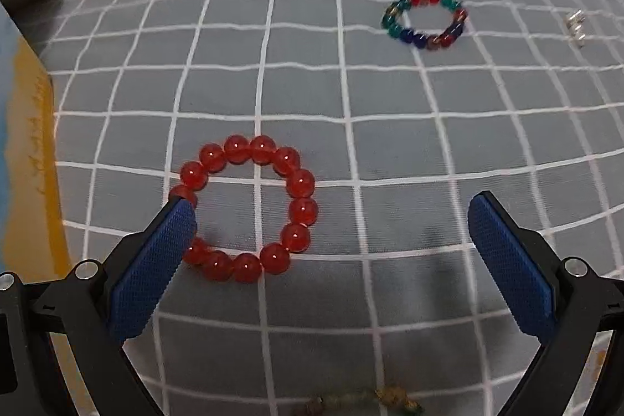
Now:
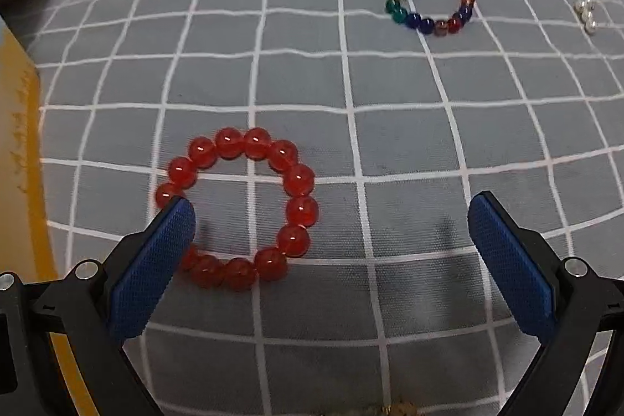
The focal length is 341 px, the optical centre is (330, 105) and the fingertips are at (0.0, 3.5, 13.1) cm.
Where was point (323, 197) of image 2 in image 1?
[323, 198]
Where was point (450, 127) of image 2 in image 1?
[440, 136]
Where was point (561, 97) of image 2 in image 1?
[547, 107]
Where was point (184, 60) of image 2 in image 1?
[193, 71]
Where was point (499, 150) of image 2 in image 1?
[485, 158]
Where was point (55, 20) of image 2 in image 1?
[66, 28]
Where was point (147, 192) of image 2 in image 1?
[161, 193]
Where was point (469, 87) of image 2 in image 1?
[459, 98]
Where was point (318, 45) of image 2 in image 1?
[319, 59]
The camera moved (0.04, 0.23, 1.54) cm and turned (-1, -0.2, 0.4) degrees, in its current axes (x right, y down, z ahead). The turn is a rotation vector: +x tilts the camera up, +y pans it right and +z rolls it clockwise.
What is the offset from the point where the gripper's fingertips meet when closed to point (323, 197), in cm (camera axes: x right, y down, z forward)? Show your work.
Match in image 1: (323, 198)
Lens distortion: small
Corrected for the turn = (323, 198) rotated by (1, 0.2, -0.4) degrees = (325, 192)
Disparity in y = 192 - 197 = -5 px, too small to triangulate
Depth by eye ~ 14.3 cm
Right of the camera = (x - centre x) * depth / focal length = (323 - 330) * 14.3 / 341 = -0.3 cm
Down from the camera = (y - centre y) * depth / focal length = (197 - 105) * 14.3 / 341 = 3.9 cm
Offset = (right, down, depth) - fingertips = (-0.3, 3.9, 14.3) - (0.0, 3.5, 13.1) = (-0.3, 0.4, 1.2) cm
Between the fingers? maybe
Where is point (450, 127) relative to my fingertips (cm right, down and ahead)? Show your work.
Match in image 1: (440, 136)
Lens distortion: small
Corrected for the turn = (440, 136) rotated by (1, 0.2, -0.4) degrees = (441, 129)
Disparity in x = 441 - 450 = -9 px, too small to triangulate
Depth by eye ~ 16.0 cm
Right of the camera ~ 5.9 cm
Down from the camera ~ 1.1 cm
Offset = (right, down, depth) - fingertips = (5.9, 1.1, 16.0) - (0.0, 3.5, 13.1) = (5.9, -2.4, 2.9) cm
Between the fingers? no
